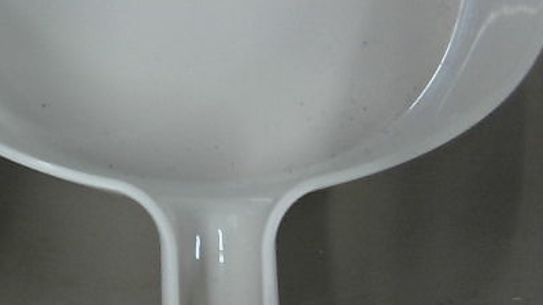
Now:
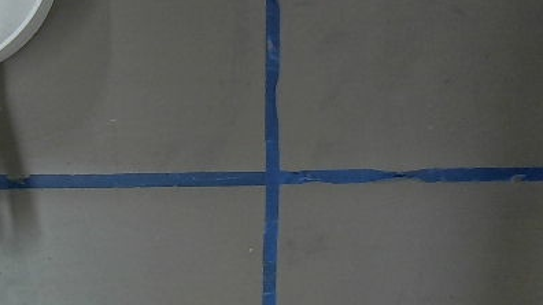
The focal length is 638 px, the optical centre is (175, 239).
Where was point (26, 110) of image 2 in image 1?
[367, 261]
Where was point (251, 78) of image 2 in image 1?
out of view
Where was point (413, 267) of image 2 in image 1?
out of view
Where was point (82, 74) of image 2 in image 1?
[475, 212]
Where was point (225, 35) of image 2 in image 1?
out of view
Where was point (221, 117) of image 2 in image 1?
out of view
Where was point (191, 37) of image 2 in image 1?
out of view
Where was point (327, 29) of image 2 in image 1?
out of view
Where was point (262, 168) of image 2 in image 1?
out of view
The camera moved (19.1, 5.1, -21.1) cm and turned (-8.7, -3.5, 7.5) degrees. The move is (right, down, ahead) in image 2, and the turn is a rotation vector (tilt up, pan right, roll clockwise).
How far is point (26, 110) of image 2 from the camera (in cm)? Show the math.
In image 1: (367, 261)
Lens distortion: small
Without the rotation = (367, 261) rotated by (8.7, 3.5, -7.5) degrees = (407, 135)
Shift in x = 407 - 26 = 381 px
Pixels from centre = 407 - 175 = 232 px
Depth = (focal length · move right - pixels from centre · move ahead) / shift = (638 · 19.1 - 232 · (-21.1)) / 381 = (12185.8 - (-4895.2)) / 381 = 17081 / 381 = 44.8 cm
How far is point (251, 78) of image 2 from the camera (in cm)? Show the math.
In image 1: out of view, so can't triangulate
Depth ≈ 44.5 cm
